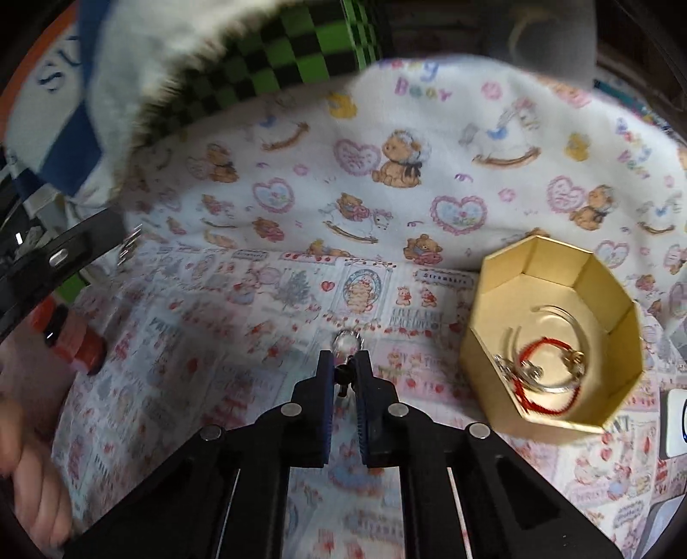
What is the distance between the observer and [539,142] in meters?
0.094

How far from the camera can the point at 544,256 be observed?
0.145 metres

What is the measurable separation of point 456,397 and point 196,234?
287mm

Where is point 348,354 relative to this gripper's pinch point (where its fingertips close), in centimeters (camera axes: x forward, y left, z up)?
(3.5, -0.2, -0.4)

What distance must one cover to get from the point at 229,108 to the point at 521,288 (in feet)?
0.769

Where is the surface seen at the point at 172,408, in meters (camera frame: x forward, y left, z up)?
(0.153, 0.128, -0.089)

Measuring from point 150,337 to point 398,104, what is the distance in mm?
274

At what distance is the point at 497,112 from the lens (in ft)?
0.304

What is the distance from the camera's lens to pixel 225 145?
0.506ft

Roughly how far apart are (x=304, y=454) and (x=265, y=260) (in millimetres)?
192

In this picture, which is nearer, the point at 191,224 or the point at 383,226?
the point at 383,226

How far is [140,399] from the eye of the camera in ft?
0.530

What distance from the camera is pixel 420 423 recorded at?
0.233 feet

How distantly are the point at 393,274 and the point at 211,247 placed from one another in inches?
8.02

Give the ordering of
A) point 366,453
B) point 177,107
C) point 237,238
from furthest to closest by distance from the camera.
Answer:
point 237,238, point 177,107, point 366,453

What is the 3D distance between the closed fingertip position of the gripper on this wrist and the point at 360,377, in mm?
30

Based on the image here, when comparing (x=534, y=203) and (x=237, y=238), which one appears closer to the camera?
(x=534, y=203)

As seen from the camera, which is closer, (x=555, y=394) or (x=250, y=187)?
(x=555, y=394)

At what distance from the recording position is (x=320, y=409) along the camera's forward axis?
3.17 inches

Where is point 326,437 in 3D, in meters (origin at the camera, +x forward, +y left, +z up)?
(0.071, 0.005, -0.044)

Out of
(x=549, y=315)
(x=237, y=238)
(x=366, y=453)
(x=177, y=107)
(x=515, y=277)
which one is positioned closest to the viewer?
(x=366, y=453)

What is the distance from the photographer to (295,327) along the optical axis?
0.606 ft

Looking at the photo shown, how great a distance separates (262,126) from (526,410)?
0.230 meters

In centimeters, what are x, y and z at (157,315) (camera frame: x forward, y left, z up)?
(22.0, 18.9, -2.6)

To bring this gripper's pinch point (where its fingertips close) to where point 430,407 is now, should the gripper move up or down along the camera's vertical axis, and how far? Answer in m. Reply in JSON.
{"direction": "down", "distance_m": 0.029}

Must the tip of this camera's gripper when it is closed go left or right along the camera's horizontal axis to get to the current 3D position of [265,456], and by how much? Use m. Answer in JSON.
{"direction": "left", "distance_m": 0.022}

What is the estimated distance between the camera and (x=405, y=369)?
0.486 ft
